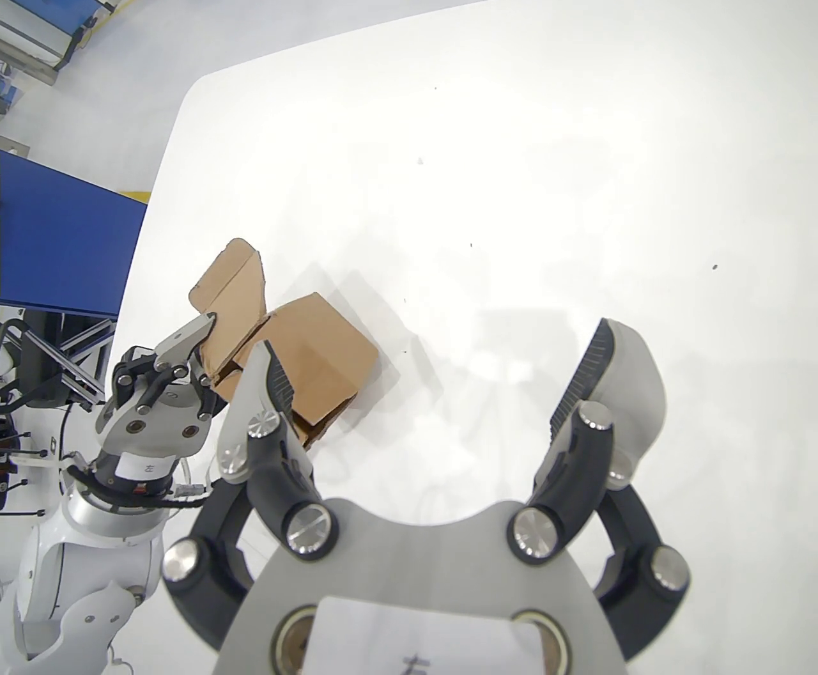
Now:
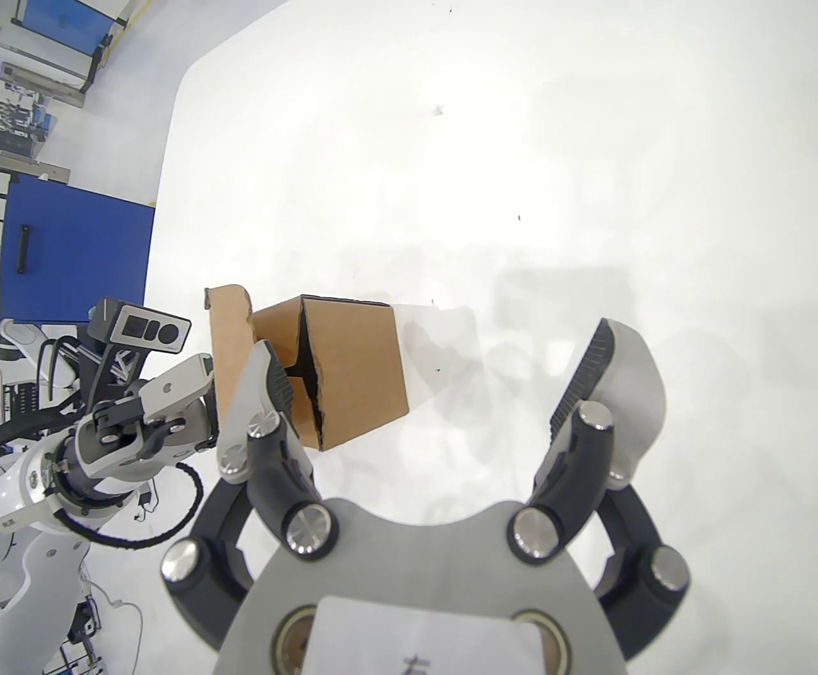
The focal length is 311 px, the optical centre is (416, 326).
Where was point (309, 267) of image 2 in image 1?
[307, 274]
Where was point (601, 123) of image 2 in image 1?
[539, 194]
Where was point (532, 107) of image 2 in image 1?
[494, 175]
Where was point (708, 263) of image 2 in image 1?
[600, 295]
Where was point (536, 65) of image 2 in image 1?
[499, 145]
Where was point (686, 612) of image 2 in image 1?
hidden
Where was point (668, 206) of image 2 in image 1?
[577, 256]
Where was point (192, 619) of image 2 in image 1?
on the gripper
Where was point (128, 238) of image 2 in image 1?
[98, 227]
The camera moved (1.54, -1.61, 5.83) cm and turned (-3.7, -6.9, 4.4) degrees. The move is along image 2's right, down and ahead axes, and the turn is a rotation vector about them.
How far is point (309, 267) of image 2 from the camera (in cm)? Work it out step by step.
In image 1: (307, 274)
Lens distortion: small
Corrected for the turn = (307, 274) rotated by (3.7, 6.9, -4.4) degrees = (342, 262)
Shift in x = 342 − 309 = 33 px
Pixels from centre = 342 − 416 = -74 px
Depth = (focal length × move right − pixels from centre × move ahead) / shift = (311 × 1.54 − (-74) × 5.83) / 33 = (478.94 − (-431.42)) / 33 = 910.36 / 33 = 27.6 cm
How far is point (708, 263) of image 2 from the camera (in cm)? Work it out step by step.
In image 1: (600, 295)
Lens distortion: too large to triangulate
Depth ≈ 14.2 cm
